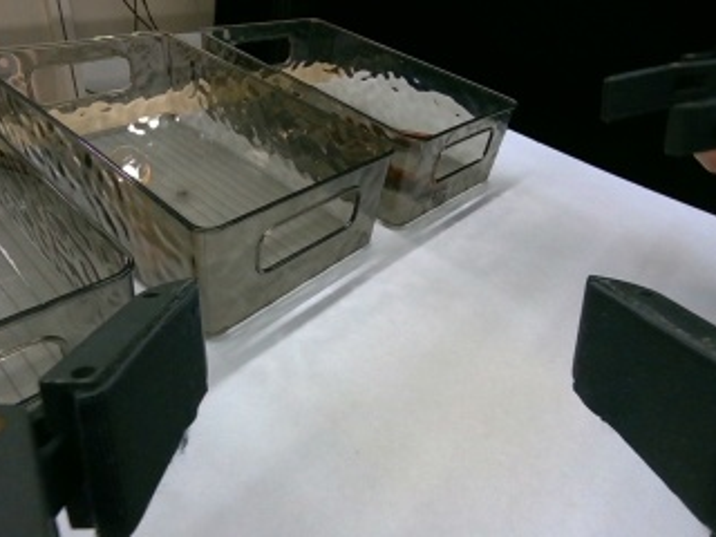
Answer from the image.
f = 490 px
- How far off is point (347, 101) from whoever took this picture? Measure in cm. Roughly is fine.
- 55 centimeters
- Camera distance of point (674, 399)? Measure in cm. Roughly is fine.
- 7 centimeters
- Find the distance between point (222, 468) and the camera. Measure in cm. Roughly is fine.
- 21 centimeters
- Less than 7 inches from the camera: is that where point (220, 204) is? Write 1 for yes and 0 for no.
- 0
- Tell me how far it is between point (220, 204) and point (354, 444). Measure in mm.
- 212 millimeters
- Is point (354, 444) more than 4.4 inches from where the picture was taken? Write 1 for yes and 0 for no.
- 1
